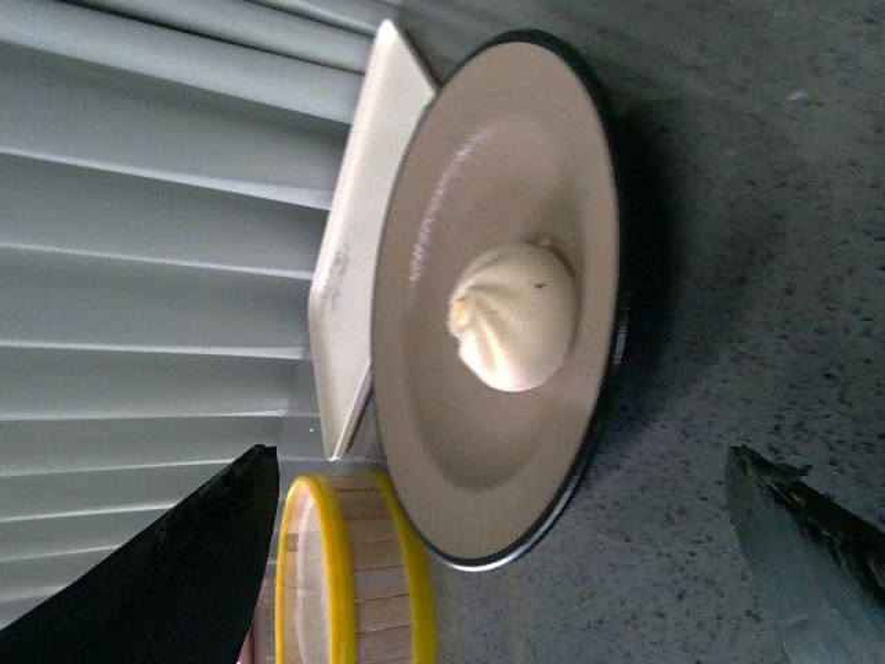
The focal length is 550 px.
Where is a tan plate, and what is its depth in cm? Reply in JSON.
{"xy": [508, 162], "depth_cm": 24.8}
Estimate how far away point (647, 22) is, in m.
0.208
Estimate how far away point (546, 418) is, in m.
0.224
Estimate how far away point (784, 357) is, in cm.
15.2
